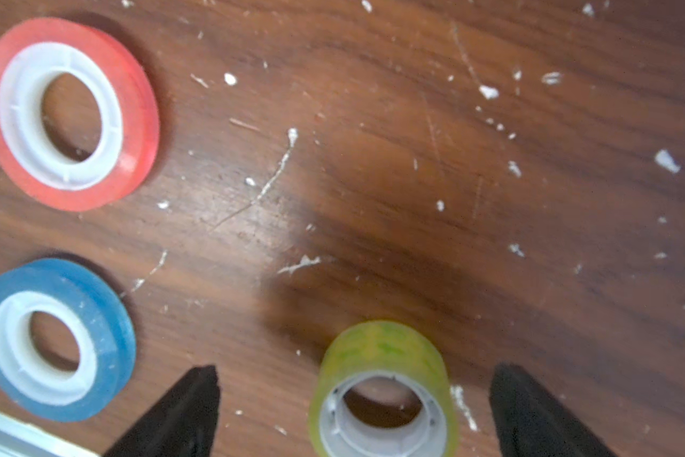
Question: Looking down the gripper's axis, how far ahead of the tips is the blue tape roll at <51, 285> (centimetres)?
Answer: 3.1 centimetres

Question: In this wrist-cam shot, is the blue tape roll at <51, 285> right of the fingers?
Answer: no

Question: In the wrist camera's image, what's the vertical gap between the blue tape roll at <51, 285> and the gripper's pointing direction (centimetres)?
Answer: 0.6 centimetres up

